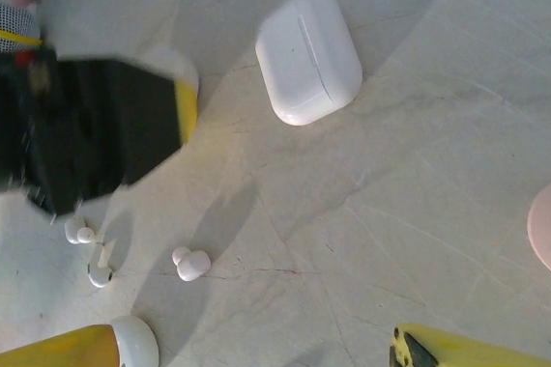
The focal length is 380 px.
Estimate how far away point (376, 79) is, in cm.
17.0
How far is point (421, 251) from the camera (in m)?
0.16
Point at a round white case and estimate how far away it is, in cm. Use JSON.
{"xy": [135, 354], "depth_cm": 23.6}
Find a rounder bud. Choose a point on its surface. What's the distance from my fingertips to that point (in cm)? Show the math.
Where the fingertips would meet: pixel (252, 344), depth ~ 9.3 cm
Rounder bud: pixel (190, 263), depth ~ 21.7 cm
Forward = object depth - fingertip depth = 21.7 - 9.3 = 12.4 cm
Right of the fingertips ~ -3.3 cm
Down from the fingertips ~ 0.0 cm
Distance = sqrt(forward**2 + right**2 + down**2) = sqrt(12.4**2 + (-3.3)**2 + 0.0**2) = 12.8 cm
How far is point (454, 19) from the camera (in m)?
0.15
